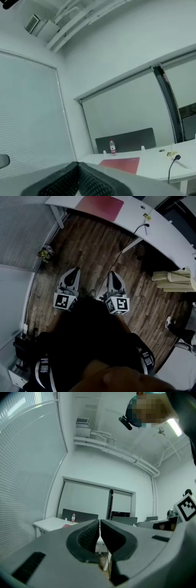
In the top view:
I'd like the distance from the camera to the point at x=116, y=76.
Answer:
The depth is 143.8cm.
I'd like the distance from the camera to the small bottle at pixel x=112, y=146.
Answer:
The depth is 115.7cm.
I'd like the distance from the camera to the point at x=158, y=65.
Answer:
The depth is 136.2cm.
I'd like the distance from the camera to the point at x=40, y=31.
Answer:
The depth is 151.8cm.
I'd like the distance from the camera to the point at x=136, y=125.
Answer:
The depth is 133.5cm.
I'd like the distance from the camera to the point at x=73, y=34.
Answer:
The depth is 165.2cm.
